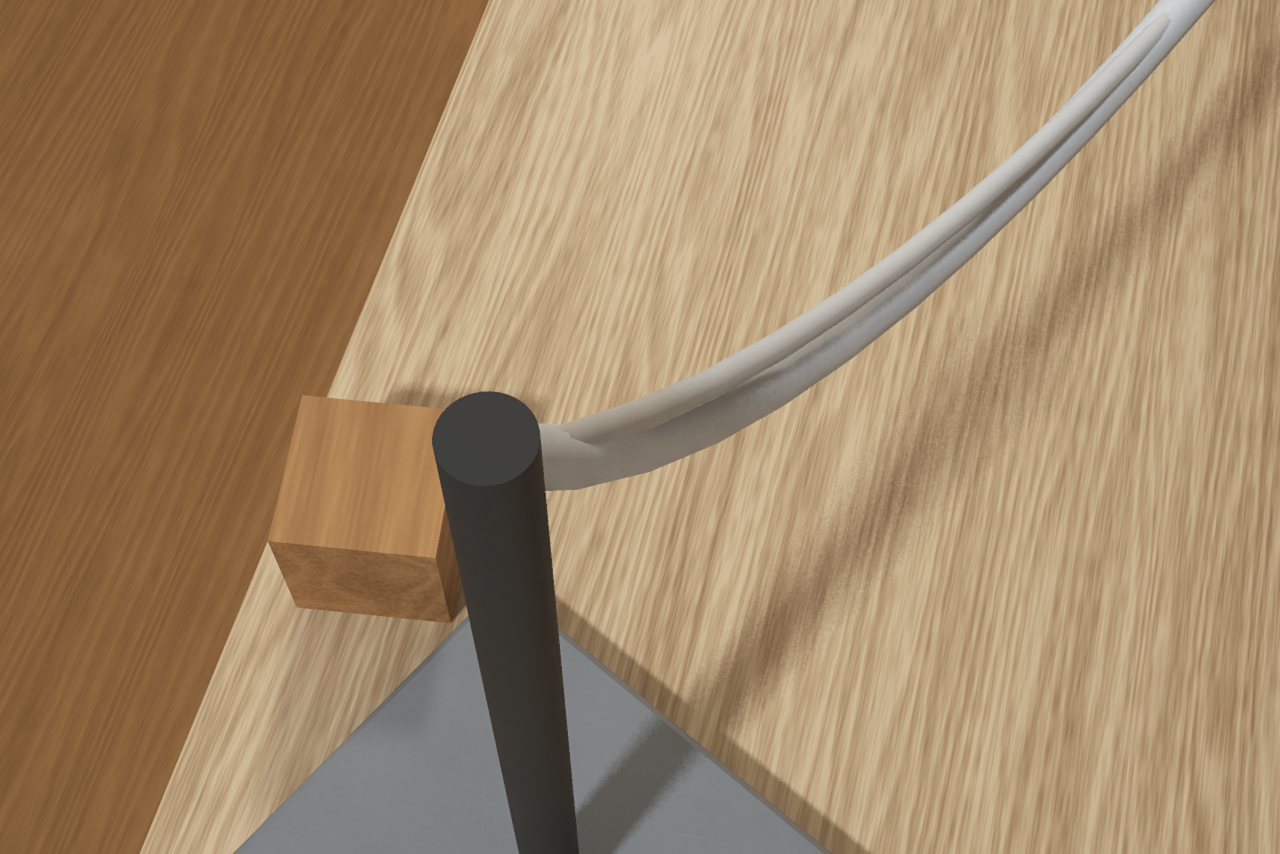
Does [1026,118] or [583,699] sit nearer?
[583,699]

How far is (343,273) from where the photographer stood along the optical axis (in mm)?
1465

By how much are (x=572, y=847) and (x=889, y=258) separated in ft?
0.470

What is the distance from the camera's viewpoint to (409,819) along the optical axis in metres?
0.400

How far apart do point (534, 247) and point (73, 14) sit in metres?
1.267

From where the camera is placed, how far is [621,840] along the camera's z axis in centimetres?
39.8

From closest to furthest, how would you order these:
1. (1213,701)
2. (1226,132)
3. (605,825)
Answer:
1. (605,825)
2. (1213,701)
3. (1226,132)

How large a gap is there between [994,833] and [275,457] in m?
1.039

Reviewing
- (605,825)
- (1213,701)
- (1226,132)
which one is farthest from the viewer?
(1226,132)

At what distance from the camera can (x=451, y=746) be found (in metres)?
0.409

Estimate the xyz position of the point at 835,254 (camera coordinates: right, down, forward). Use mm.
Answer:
(58, -51, 499)

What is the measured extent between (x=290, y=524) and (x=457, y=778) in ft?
0.242

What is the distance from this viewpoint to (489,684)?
10.43 inches

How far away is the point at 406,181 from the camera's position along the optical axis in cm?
151.4

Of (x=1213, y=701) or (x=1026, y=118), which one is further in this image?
(x=1026, y=118)

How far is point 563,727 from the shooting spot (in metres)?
0.290

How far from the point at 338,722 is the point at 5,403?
3.530 ft

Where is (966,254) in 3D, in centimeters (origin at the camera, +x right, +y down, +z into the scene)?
(6.3, -3.3, 32.5)

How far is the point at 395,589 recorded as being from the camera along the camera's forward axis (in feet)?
1.393

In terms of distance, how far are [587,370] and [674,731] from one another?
115 mm

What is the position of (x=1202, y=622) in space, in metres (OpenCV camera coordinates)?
(0.148, 0.052, 0.443)

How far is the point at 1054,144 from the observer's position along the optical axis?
0.336 meters
